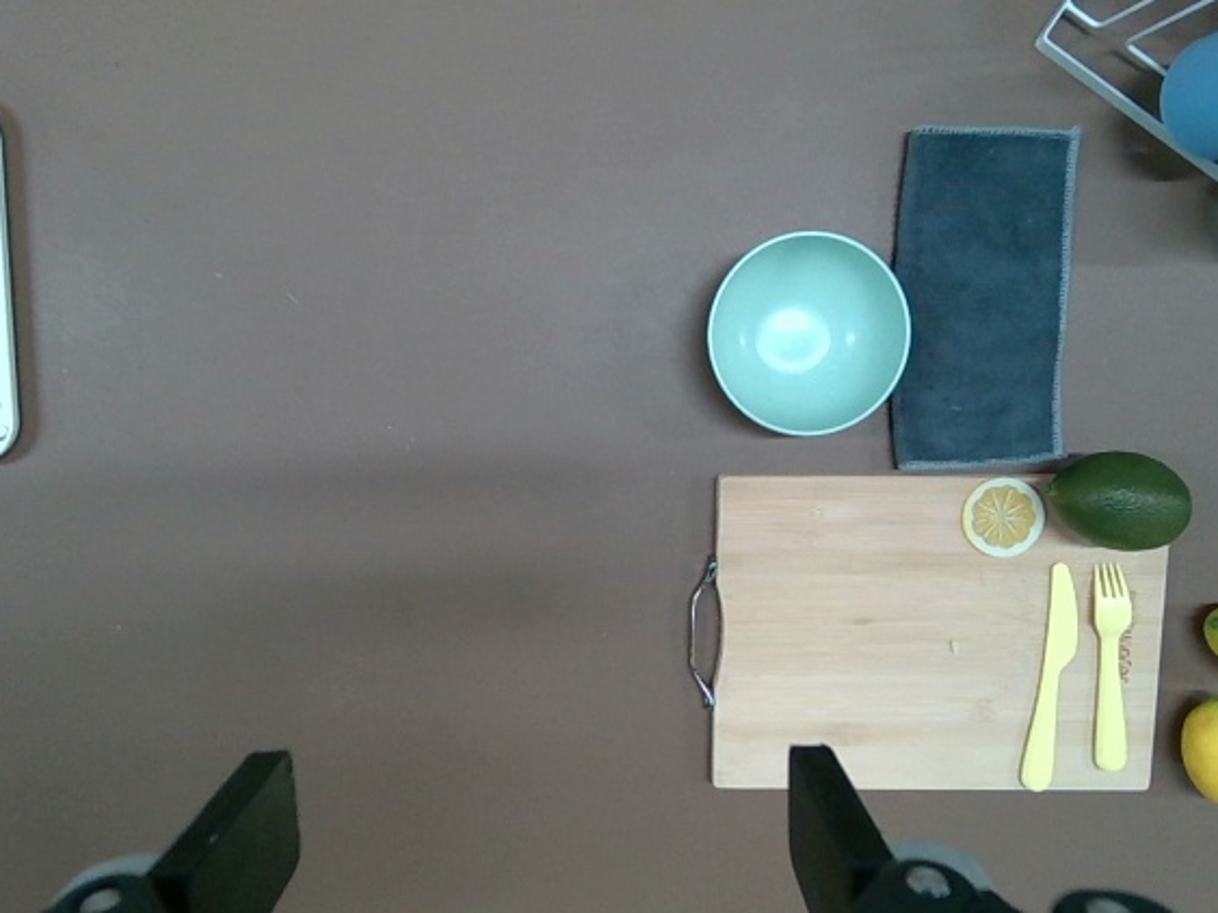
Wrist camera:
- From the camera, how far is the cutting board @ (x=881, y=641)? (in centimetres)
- approximately 61.3 centimetres
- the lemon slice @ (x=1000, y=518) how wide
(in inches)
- approximately 2.3 inches
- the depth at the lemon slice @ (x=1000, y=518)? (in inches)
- approximately 23.6 inches
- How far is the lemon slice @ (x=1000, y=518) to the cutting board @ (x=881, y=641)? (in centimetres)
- approximately 12.3 centimetres
